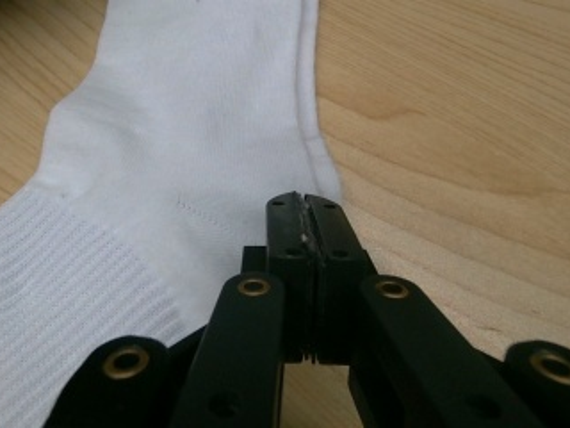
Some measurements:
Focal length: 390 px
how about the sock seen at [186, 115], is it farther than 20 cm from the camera no
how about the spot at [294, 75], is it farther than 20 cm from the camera no
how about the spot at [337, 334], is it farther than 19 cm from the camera no
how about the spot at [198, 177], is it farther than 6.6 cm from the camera yes
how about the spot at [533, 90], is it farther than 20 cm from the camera no
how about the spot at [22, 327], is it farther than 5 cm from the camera yes
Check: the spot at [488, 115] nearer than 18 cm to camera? yes
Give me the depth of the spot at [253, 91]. 14.1 cm or so.
